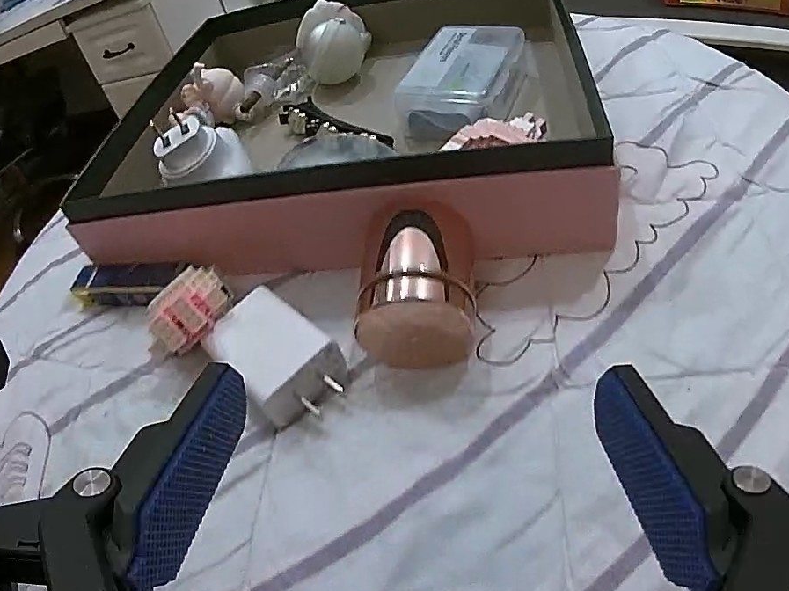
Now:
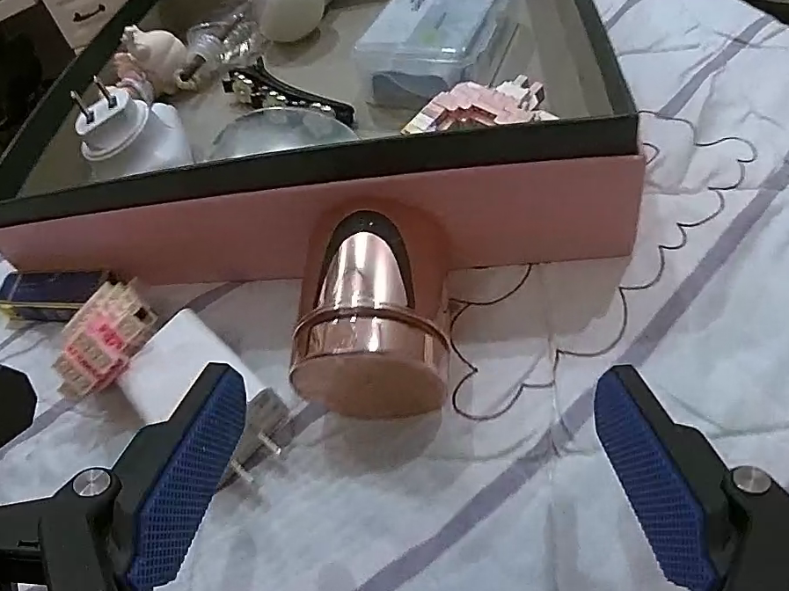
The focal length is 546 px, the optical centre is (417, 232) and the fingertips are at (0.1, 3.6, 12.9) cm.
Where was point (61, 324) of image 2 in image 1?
[138, 305]
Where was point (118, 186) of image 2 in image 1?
[199, 188]
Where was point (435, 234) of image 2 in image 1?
[463, 231]
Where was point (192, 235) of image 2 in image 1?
[266, 229]
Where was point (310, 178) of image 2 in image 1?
[364, 183]
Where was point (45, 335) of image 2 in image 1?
[120, 316]
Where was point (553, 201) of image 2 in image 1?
[552, 203]
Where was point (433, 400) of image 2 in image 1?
[461, 354]
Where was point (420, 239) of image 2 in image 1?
[452, 234]
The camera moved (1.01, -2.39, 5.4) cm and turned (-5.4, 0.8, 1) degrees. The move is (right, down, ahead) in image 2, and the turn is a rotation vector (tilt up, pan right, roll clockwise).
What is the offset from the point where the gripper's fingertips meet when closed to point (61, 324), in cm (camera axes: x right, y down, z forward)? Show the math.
Same point in image 1: (138, 305)
Lens distortion: too large to triangulate
Depth ≈ 20.9 cm
Right of the camera ≈ -16.4 cm
Down from the camera ≈ 4.2 cm
Offset = (right, down, depth) - fingertips = (-16.4, 4.2, 20.9) - (0.1, 3.6, 12.9) = (-16.5, 0.6, 8.0) cm
Between the fingers? no
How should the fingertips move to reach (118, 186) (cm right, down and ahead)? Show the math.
Same point in image 1: (199, 188)
Lens distortion: too large to triangulate
Depth ≈ 17.0 cm
Right of the camera ≈ -10.5 cm
Down from the camera ≈ -1.6 cm
Offset = (right, down, depth) - fingertips = (-10.5, -1.6, 17.0) - (0.1, 3.6, 12.9) = (-10.6, -5.2, 4.1) cm
Between the fingers? no
